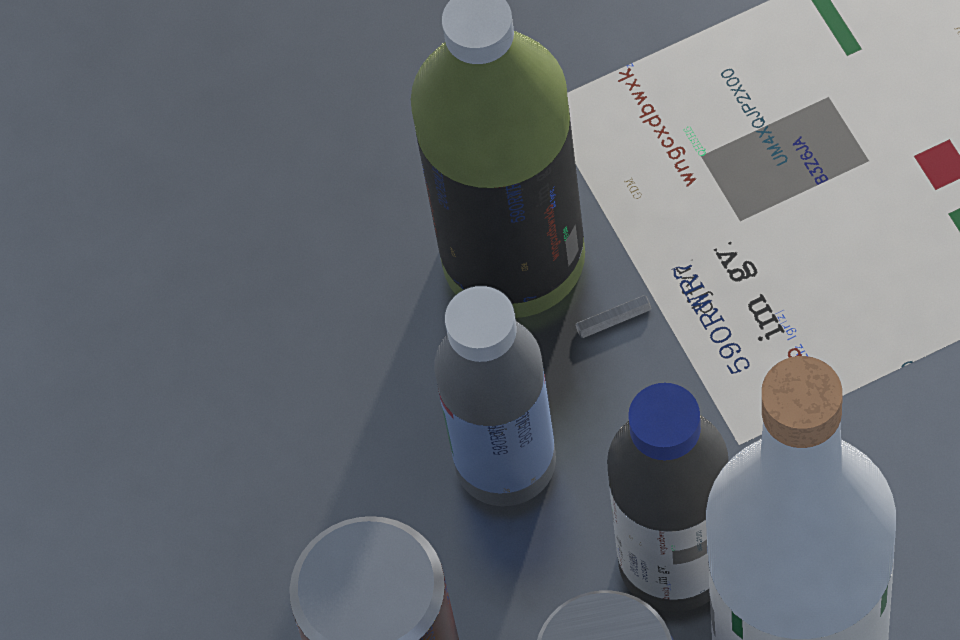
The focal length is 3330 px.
Tell me the distance from the viewpoint to the bottle located at [664, 496]. (Unit: feet) Round it. Just the number. Answer: 5
Of point [808, 277] and point [748, 590], which sits deeper in the scene? Answer: point [808, 277]
How far away does point [660, 321] sit from the point where this was shot? (Unit: feet) Round it. Just the number. Answer: 5
i need the depth for point [533, 157]
(Unit: feet) Round it. Just the number. Answer: 5
